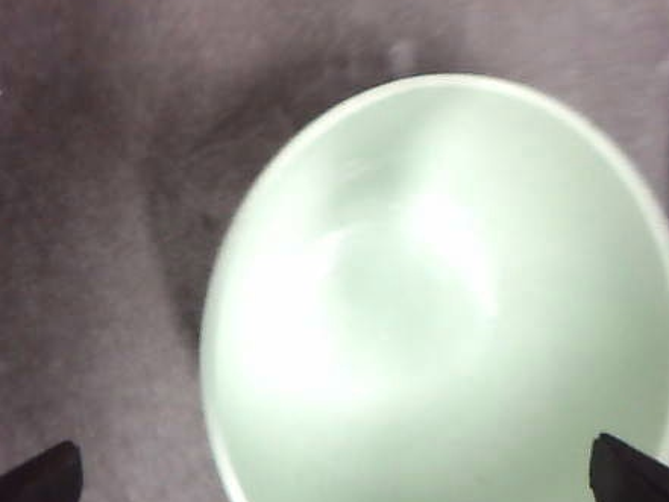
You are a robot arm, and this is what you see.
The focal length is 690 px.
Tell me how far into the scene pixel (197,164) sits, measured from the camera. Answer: Looks like 20.4 centimetres.
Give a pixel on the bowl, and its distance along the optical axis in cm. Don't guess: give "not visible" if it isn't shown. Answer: (448,351), 22.3 centimetres
